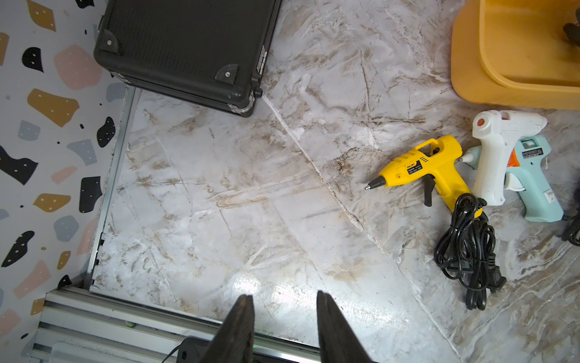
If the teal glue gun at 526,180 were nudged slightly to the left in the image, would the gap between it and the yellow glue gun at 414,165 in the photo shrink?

Yes

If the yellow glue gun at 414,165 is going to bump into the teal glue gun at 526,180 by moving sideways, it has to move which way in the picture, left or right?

Right

